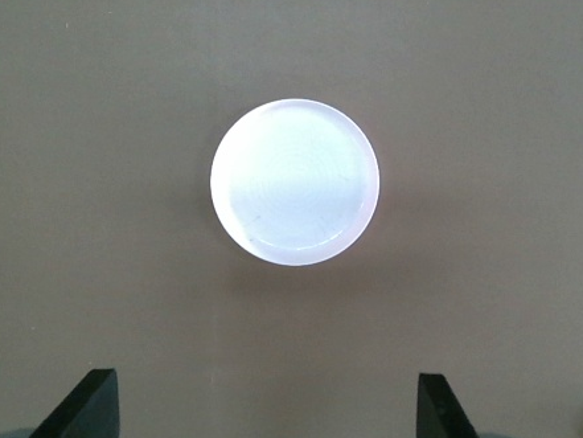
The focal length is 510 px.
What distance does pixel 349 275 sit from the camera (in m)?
0.602

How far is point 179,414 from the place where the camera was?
64.3 cm

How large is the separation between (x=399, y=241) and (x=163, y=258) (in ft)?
0.900

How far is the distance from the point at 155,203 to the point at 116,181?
0.048 m

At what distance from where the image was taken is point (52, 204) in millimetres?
582

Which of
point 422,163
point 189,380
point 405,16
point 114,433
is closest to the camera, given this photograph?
point 114,433

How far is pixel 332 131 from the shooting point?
559 millimetres

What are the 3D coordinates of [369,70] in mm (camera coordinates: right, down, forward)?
(85, -161, 548)

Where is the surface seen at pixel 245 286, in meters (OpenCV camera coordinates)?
(-0.054, 0.078, 0.605)

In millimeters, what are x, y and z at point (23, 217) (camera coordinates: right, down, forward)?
(-304, -2, 585)

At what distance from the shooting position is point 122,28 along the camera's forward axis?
53.8cm

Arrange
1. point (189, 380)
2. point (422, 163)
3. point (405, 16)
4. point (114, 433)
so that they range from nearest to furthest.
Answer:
1. point (114, 433)
2. point (405, 16)
3. point (422, 163)
4. point (189, 380)

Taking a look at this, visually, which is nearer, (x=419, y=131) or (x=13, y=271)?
(x=419, y=131)

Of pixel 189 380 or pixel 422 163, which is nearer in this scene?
pixel 422 163

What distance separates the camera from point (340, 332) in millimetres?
618

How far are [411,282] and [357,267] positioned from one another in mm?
67

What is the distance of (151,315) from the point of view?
613mm

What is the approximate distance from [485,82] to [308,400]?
429 millimetres

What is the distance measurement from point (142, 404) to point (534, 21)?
0.636m

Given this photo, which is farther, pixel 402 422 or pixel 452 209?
pixel 402 422

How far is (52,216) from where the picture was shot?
1.920ft

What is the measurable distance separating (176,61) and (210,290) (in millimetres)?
261

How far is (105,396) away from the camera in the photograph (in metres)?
0.145
